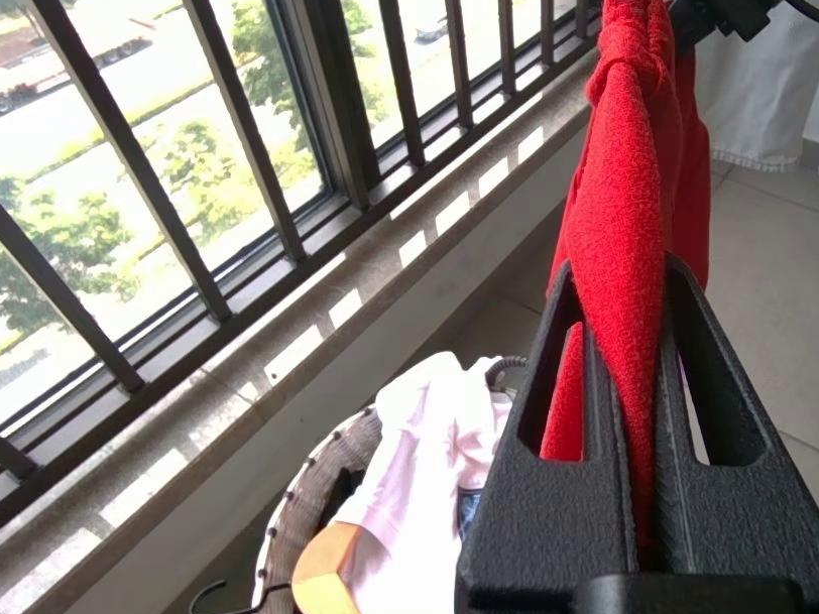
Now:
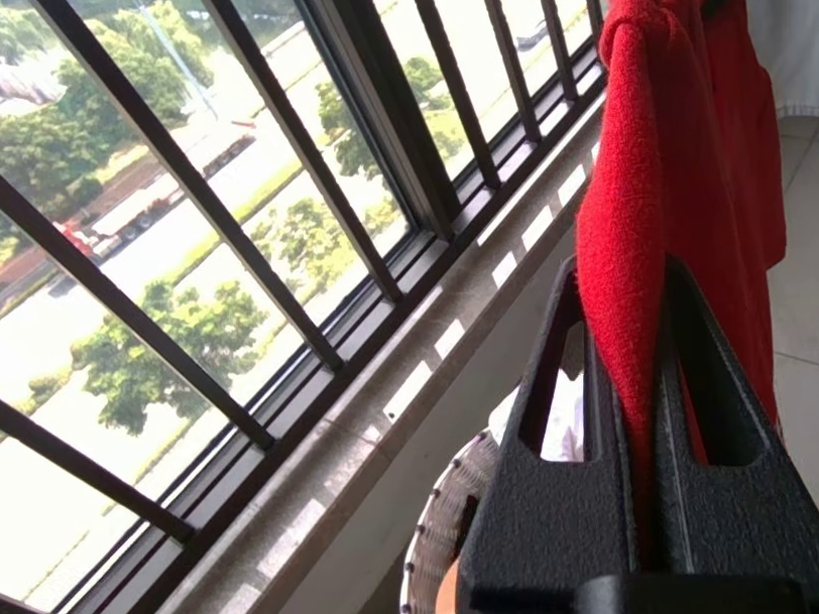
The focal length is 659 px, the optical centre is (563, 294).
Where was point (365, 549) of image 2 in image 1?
[222, 507]
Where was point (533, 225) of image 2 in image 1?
[448, 209]
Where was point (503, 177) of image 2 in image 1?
[429, 156]
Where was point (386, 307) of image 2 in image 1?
[287, 265]
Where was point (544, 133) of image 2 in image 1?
[476, 121]
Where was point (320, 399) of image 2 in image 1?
[200, 348]
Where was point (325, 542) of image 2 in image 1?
[181, 496]
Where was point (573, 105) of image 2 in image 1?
[509, 99]
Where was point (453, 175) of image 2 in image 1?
[377, 143]
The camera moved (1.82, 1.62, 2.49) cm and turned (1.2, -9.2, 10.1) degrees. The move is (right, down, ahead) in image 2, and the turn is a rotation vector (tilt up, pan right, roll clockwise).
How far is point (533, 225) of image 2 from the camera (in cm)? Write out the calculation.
Same point in image 1: (448, 209)
Lens distortion: small
Without the rotation = (448, 209) rotated by (-1.2, 9.2, -10.1) degrees = (543, 236)
Shift in y = 236 − 225 = 11 px
Pixels from centre = 236 − 294 = -58 px
Depth = (focal length × move down − pixels from centre × move ahead) ÷ shift = (659 × 1.62 − (-58) × 2.49) ÷ 11 = (1067.58 − (-144.42)) ÷ 11 = 1212 ÷ 11 = 110.2 cm
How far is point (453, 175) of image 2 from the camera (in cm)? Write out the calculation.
Same point in image 1: (377, 143)
Lens distortion: small
Without the rotation = (377, 143) rotated by (-1.2, 9.2, -10.1) degrees = (466, 187)
Shift in x = 466 − 453 = 13 px
Pixels from centre = 466 − 563 = -97 px
Depth = (focal length × move right − pixels from centre × move ahead) ÷ shift = (659 × 1.82 − (-97) × 2.49) ÷ 13 = (1199.38 − (-241.53)) ÷ 13 = 1440.91 ÷ 13 = 110.8 cm
